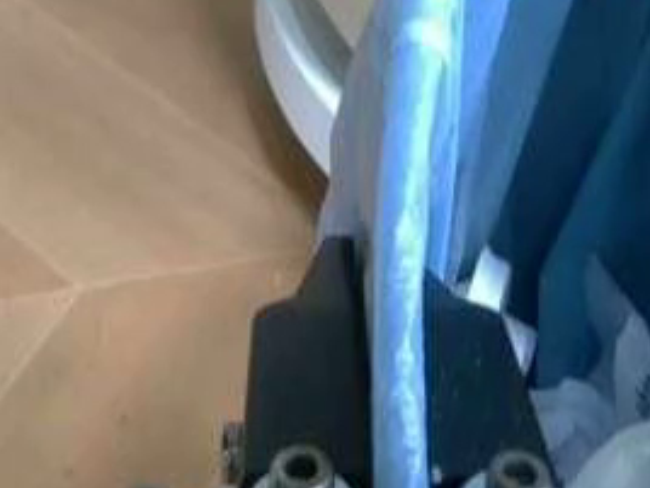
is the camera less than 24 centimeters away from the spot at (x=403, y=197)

yes

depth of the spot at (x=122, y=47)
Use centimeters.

Depth: 65.4 centimeters.

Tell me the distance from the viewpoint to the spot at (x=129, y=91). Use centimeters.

Around 63.3 centimeters.

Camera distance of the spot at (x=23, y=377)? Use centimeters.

Depth: 51.0 centimeters.

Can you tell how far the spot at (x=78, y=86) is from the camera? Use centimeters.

Close to 62.9 centimeters.

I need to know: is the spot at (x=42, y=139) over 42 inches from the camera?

no

